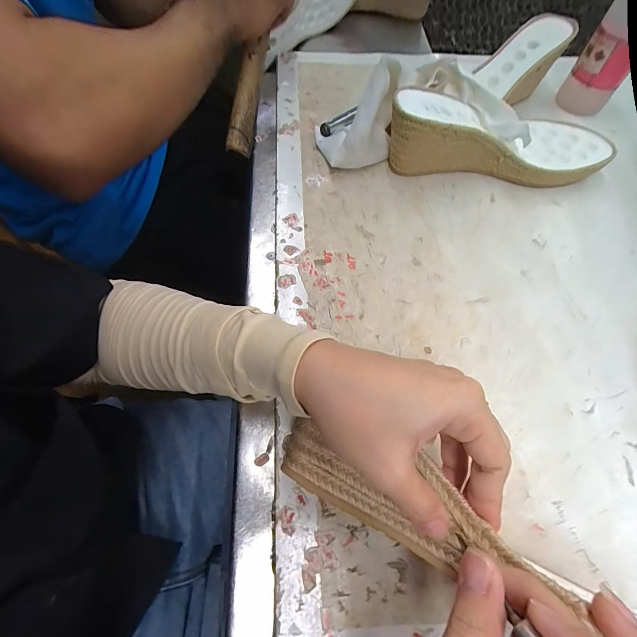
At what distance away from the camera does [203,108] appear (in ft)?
1.954

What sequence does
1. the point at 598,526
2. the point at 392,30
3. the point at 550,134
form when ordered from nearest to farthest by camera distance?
1. the point at 598,526
2. the point at 550,134
3. the point at 392,30

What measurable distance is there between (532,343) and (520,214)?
0.147 m

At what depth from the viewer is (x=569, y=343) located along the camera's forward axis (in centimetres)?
28.4

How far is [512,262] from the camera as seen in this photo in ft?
1.048

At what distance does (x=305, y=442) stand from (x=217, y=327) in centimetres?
8.8

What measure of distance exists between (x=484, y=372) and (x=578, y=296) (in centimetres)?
12.8

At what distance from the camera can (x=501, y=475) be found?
166 millimetres

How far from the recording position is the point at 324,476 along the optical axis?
19.9cm

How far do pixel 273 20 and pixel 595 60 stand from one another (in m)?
0.366

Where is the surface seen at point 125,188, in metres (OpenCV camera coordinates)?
(-0.270, -0.182, 0.471)

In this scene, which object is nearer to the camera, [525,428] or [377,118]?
[525,428]

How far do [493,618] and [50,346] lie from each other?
0.260m

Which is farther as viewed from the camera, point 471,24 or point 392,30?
point 471,24

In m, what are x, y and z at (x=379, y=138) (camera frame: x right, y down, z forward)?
(0.063, -0.188, 0.351)

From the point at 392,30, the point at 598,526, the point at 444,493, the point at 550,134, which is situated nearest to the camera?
the point at 444,493

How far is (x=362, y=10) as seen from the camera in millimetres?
536

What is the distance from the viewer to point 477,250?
32.5 centimetres

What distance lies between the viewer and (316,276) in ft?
0.996

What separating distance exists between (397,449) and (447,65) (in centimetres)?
40.1

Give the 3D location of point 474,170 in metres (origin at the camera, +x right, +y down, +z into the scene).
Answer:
(0.171, -0.162, 0.367)

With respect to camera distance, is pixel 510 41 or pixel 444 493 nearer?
pixel 444 493

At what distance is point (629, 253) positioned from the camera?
33.4 cm
